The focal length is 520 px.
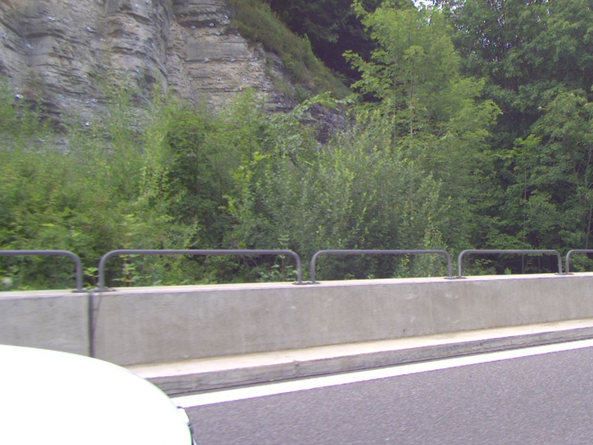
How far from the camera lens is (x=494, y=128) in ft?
89.1

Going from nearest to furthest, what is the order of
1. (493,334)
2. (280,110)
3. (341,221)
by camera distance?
(493,334), (341,221), (280,110)

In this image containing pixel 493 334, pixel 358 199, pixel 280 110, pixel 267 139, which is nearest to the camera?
pixel 493 334

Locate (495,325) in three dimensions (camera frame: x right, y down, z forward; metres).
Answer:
(2.91, 1.43, 7.29)

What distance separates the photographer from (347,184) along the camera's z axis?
1068 centimetres

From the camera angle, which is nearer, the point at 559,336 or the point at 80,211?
the point at 559,336

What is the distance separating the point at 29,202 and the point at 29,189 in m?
0.27

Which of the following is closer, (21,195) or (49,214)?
(49,214)

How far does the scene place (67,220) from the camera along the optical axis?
8935 mm

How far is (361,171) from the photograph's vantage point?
34.4ft

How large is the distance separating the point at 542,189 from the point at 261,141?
51.0 feet

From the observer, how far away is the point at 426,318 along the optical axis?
686cm

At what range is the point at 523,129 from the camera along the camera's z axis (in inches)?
1030

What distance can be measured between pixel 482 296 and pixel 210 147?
27.4 ft

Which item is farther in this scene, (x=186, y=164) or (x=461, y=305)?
(x=186, y=164)

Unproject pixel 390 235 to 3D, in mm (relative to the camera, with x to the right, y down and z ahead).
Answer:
(2189, 299, 11905)

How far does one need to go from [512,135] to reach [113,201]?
22.4 meters

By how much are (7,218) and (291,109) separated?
722cm

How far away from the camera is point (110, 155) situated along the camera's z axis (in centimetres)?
1158

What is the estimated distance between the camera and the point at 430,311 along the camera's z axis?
6.95 metres

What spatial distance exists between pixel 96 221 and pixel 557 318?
7.60 m

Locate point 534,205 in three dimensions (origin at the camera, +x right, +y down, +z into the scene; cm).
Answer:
(1019, -72, 2132)

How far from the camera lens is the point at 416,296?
6832mm
